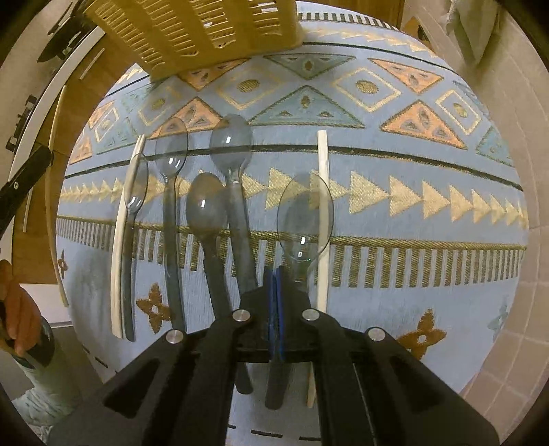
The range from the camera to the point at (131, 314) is 14.7 cm.
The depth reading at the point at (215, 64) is 17.0 cm.
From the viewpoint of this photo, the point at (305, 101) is 14.5 cm away.
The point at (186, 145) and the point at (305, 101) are 10.4 cm apart.
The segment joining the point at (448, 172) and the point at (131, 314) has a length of 29.3 cm.
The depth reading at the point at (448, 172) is 11.8 cm.
